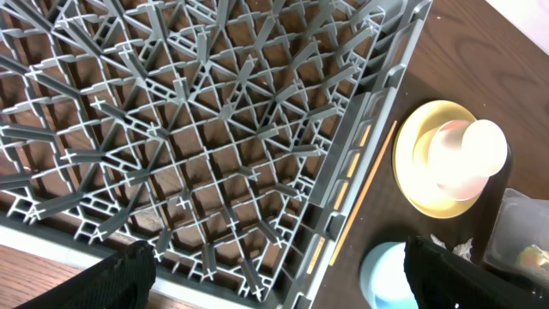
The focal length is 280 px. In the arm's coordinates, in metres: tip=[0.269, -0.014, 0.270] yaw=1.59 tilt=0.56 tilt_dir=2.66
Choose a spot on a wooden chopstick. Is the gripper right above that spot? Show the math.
Wooden chopstick: at (389, 134)
Going straight down, the gripper lands at: (213, 186)
Gap right in the picture ≈ 0.264 m
Gap up in the picture ≈ 0.076 m
Picture right, in the arm's axes = (cos(yaw), sin(yaw)) = (cos(1.59), sin(1.59)) = (-0.019, 1.000)
Picture up, in the arm's axes = (-sin(yaw), cos(yaw)) = (-1.000, -0.019)
Move = gap right × picture right + gap up × picture up = 0.264 × (-0.019, 1.000) + 0.076 × (-1.000, -0.019) = (-0.081, 0.263) m
New position = tip + move = (0.269, -0.014) + (-0.081, 0.263) = (0.188, 0.249) m
Distance to move = √((-0.081)² + 0.263²) = 0.275 m
Lined up (within 0.02 m)? 0.275 ≥ 0.02, so no
